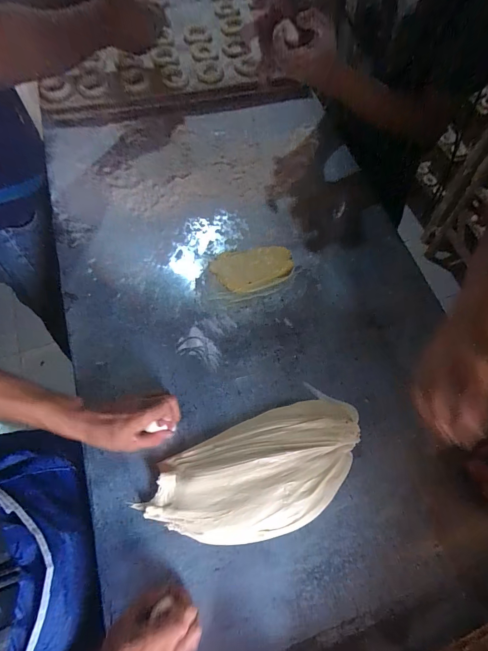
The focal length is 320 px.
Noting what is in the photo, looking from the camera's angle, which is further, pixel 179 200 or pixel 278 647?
pixel 179 200

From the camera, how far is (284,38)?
2.277 ft

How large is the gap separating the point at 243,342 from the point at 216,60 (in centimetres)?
77.7

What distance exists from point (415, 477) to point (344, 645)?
23.0 cm

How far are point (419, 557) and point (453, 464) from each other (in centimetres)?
13.5

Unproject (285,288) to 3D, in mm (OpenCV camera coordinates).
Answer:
(79, -55, 594)

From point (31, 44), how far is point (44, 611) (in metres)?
1.00

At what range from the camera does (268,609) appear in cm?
34.8

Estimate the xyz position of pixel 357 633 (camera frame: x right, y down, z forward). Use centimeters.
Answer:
(14.1, 38.1, 32.9)

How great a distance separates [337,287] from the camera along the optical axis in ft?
1.96

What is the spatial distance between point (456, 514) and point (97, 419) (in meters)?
0.50

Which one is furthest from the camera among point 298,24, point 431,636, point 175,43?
point 175,43

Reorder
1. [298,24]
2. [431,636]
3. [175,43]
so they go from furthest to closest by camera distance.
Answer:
[175,43], [298,24], [431,636]

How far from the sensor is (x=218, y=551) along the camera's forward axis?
38.8 centimetres

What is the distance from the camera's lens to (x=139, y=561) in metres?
0.39

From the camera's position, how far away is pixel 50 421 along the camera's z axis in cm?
41.5

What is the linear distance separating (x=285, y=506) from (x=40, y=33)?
0.96 meters

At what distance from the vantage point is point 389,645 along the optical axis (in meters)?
0.32

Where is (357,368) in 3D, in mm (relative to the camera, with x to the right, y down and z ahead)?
(191, 79, 522)

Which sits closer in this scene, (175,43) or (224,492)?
(224,492)

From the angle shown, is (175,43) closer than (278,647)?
No

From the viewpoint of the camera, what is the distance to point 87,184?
2.562 feet

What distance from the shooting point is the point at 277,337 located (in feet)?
1.80
